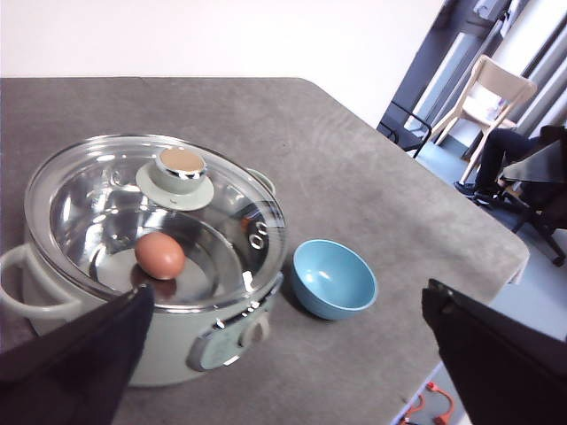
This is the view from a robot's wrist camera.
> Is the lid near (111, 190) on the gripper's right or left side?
left
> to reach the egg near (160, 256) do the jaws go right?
no
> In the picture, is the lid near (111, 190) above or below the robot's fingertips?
above
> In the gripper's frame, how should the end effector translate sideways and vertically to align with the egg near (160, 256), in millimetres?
143 mm to the left and 130 mm down
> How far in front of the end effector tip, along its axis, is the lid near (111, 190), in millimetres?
293 mm
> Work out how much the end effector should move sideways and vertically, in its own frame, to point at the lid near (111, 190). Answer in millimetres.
189 mm to the left and 56 mm down
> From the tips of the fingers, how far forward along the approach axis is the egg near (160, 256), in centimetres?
28.7 cm
